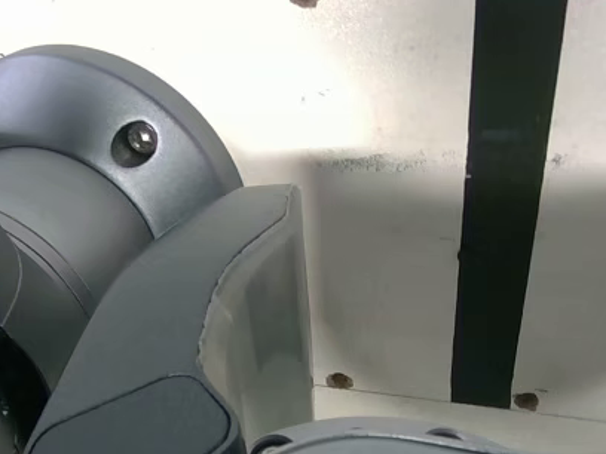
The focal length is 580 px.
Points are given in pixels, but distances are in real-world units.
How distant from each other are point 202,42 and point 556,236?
111 millimetres

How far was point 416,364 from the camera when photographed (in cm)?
20.0

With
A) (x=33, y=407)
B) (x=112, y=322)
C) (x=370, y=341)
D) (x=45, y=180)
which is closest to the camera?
(x=112, y=322)

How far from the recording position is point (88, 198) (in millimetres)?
151

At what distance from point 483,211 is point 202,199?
80 millimetres

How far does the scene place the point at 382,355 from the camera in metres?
0.201

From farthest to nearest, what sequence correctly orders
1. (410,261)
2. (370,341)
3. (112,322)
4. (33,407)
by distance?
(370,341) > (410,261) > (33,407) > (112,322)

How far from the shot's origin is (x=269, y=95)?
16.1 centimetres

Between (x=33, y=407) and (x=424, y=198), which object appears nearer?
(x=33, y=407)

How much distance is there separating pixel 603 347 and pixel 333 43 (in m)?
0.123

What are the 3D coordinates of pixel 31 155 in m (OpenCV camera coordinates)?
(-0.073, -0.019, 0.154)

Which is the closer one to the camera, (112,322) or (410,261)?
(112,322)

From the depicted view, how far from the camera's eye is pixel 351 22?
0.478 ft

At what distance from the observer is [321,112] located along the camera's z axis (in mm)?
160

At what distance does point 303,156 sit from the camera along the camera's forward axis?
0.168 meters

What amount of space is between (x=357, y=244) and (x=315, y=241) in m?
0.013

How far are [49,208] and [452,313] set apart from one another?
0.403 feet

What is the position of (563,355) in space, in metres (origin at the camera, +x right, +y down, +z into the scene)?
(0.083, 0.041, 0.184)

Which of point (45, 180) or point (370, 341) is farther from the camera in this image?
point (370, 341)

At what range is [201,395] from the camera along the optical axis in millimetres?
72

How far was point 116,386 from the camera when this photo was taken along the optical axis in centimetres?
7.4

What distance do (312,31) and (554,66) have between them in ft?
0.195

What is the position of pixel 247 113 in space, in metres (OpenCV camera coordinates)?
(-0.016, -0.032, 0.165)
